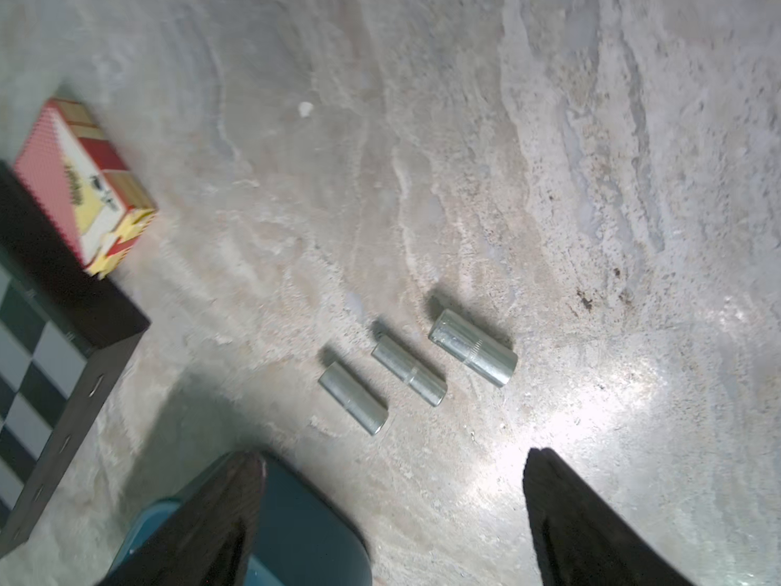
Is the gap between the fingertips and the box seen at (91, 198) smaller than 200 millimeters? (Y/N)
N

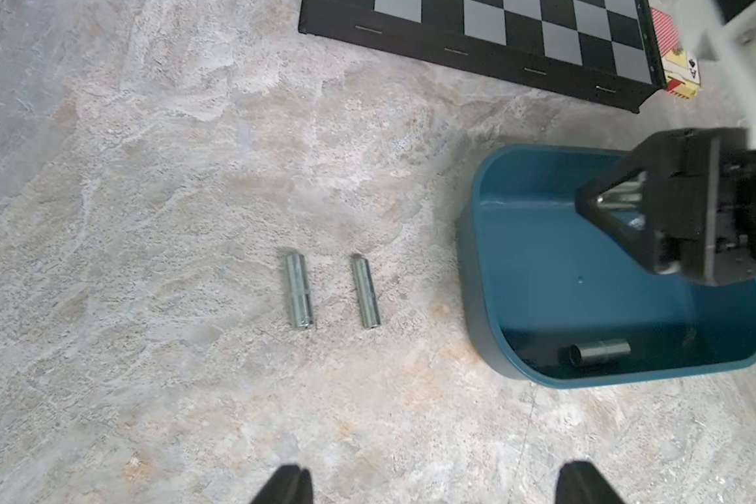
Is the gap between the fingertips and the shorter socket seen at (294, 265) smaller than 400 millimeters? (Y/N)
Y

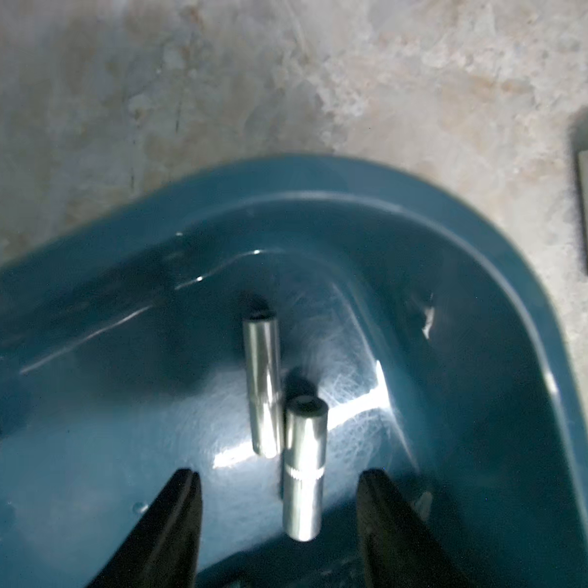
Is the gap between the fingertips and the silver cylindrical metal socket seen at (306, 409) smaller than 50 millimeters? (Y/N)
Y

